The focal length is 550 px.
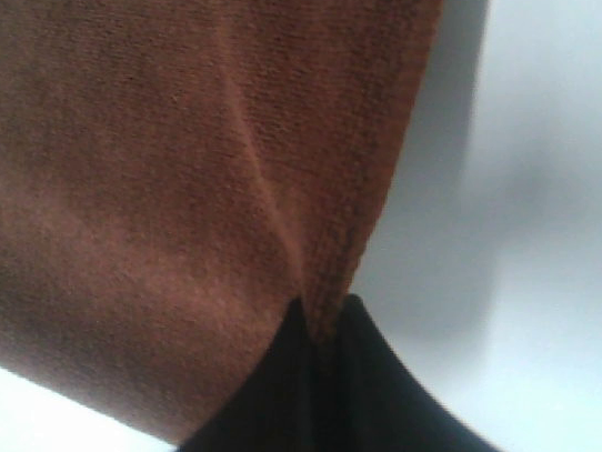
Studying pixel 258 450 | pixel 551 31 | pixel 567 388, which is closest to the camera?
pixel 258 450

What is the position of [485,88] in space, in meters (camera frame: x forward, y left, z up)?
(0.121, -0.041, 0.031)

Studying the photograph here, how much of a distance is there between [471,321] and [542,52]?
6.8 centimetres

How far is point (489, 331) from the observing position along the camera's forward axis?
0.142m

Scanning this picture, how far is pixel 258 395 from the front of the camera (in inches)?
3.22

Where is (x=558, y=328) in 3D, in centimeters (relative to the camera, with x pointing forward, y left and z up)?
(13.4, -6.2, -2.4)

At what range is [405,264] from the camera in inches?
5.80

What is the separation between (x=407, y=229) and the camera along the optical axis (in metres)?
0.143

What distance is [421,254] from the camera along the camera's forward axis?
14.4cm

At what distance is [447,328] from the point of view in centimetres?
14.8

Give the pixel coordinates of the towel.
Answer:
(164, 148)

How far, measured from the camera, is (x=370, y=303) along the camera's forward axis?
0.157 meters

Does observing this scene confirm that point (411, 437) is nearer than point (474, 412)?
Yes

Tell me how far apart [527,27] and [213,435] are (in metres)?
0.098

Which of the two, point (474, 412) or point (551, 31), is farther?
point (474, 412)

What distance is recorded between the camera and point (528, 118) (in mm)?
119

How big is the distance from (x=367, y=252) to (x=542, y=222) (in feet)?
0.150
